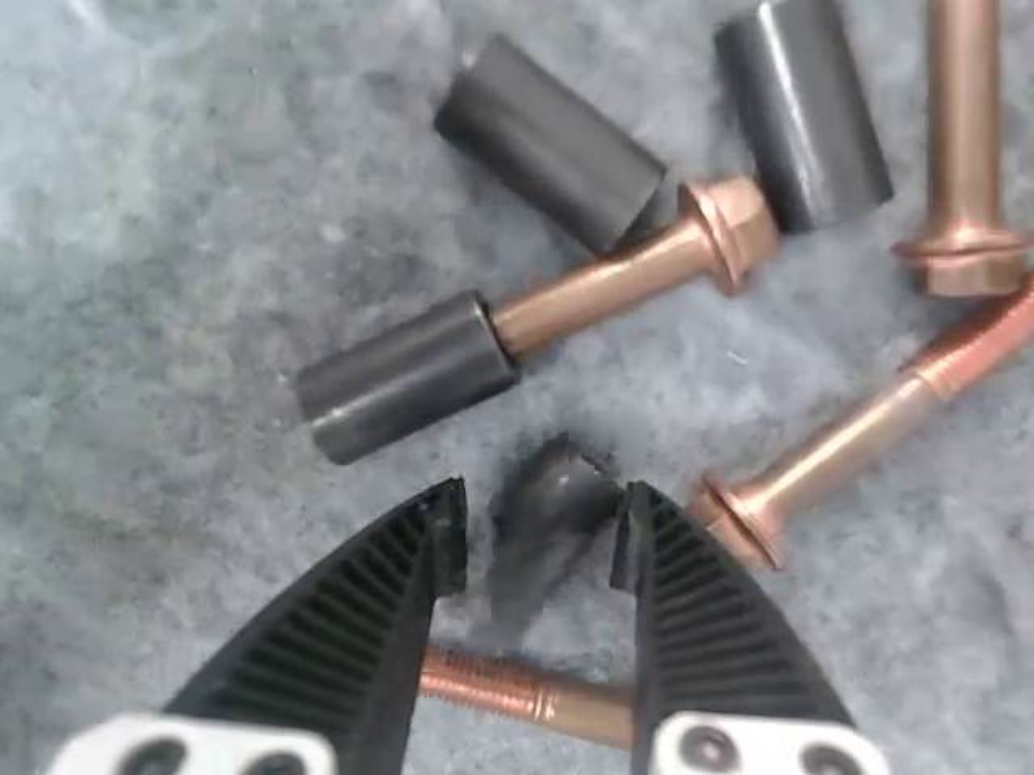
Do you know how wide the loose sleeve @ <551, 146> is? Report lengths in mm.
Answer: 18 millimeters.
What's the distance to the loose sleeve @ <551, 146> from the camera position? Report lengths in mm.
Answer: 116 millimeters.
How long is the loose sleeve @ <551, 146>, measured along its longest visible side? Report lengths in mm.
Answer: 37 millimeters.
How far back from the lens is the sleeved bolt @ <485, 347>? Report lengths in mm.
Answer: 125 millimeters.
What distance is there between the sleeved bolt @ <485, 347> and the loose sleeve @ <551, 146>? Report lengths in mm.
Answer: 34 millimeters.
